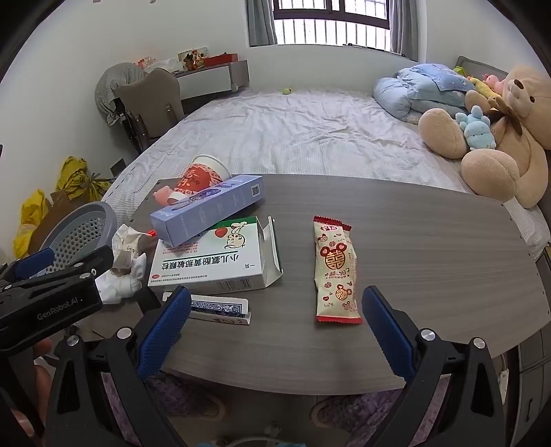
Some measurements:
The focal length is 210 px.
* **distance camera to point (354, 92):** 1.26 m.
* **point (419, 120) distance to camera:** 0.62 m.
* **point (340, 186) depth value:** 0.32 m.
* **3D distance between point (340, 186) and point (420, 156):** 0.54 m.
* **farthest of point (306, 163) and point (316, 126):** Point (316, 126).
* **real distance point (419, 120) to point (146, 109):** 1.52 m.
